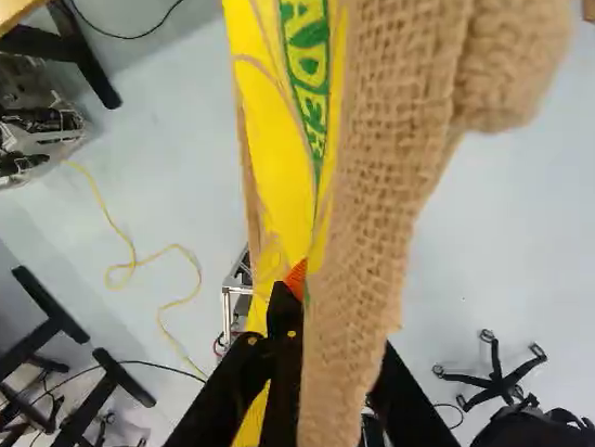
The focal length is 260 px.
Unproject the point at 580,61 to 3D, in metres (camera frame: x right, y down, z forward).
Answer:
(1.180, -0.678, 1.001)

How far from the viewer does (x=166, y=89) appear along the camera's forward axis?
3.568 ft

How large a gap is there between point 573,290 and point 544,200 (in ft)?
2.129

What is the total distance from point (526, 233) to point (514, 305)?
0.465 metres

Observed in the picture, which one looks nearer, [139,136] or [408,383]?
[408,383]

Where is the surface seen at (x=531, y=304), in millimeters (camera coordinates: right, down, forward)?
(1377, 476, 1442)

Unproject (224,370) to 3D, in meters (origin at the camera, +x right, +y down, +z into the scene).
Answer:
(-0.031, 0.062, 0.110)

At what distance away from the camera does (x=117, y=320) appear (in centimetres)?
160.3

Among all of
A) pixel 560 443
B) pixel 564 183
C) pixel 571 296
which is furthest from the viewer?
pixel 571 296

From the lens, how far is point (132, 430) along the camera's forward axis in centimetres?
201.4

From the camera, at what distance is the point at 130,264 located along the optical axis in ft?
4.734

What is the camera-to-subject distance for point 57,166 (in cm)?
124.1

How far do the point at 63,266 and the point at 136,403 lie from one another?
115.1cm

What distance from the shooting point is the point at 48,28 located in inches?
39.93

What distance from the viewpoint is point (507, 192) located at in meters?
1.215

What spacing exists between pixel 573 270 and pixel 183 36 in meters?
2.225

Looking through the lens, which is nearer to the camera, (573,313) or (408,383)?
(408,383)

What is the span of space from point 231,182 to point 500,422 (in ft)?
5.623

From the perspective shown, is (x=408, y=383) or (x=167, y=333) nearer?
(x=408, y=383)

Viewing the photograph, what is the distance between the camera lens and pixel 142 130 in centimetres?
115.6

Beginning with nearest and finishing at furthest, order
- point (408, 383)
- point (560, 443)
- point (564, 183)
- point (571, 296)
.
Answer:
point (408, 383)
point (560, 443)
point (564, 183)
point (571, 296)

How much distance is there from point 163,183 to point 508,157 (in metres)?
1.616

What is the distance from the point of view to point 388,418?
10.1cm
